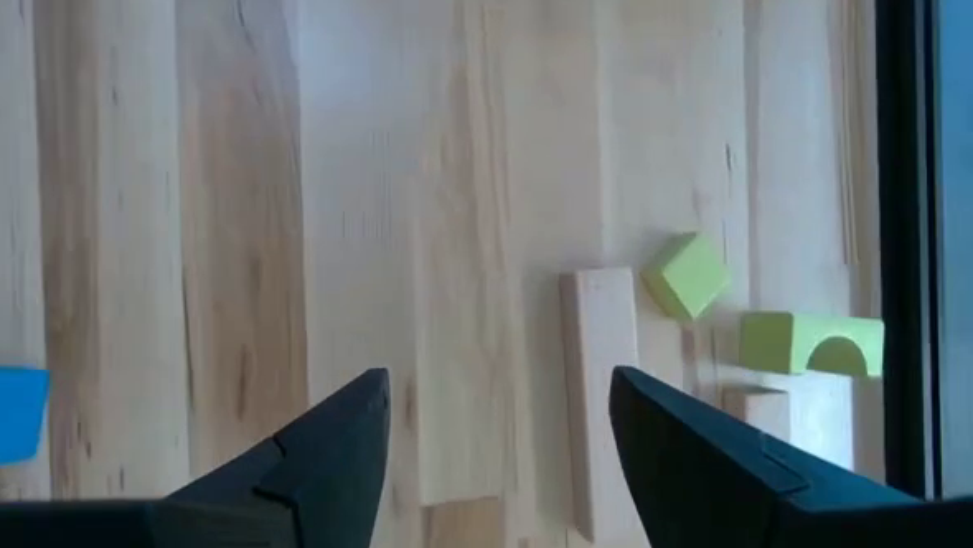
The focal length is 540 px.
Question: What's the depth to the green block @ x=685, y=274? Report lengths in centimetres.
Answer: 24.7

Question: Lateral shift needed to align the end effector with the green block @ x=685, y=274? Report lengths in centimetres. Count right as positive.
Answer: 9.6

